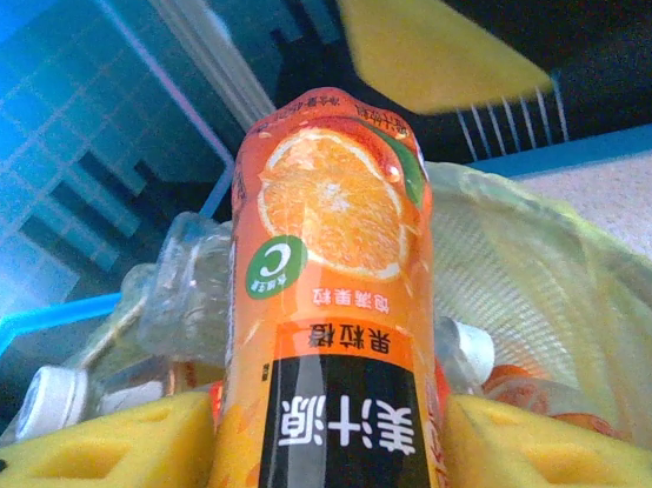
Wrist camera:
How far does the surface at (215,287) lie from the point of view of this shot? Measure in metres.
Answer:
0.19m
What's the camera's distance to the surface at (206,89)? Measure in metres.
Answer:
0.58m
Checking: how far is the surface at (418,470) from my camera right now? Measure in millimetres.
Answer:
73mm
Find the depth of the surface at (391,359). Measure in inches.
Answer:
3in
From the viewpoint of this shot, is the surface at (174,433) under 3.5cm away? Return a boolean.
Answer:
False
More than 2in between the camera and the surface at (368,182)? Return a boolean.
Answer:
True
